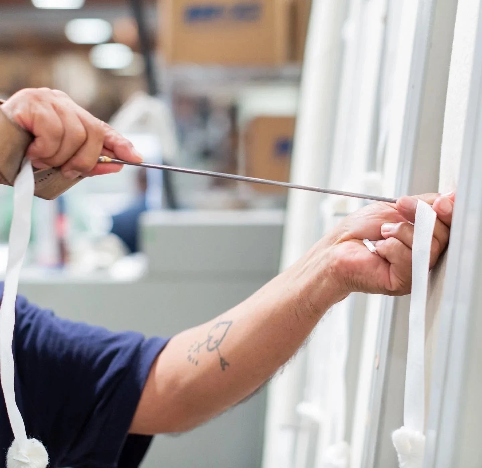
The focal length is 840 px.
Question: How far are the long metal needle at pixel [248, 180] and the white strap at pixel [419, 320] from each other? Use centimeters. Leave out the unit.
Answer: 26.2

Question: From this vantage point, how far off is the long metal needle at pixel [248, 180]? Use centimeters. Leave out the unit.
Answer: 96.1

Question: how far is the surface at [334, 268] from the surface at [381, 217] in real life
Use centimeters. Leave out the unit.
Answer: 7.6

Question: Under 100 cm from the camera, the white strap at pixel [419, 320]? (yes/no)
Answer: yes

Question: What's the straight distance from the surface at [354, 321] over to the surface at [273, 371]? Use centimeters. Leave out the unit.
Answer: 14.9

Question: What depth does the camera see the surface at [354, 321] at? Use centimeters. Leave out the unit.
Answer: 118.1

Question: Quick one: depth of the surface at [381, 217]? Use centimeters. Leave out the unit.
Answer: 92.2

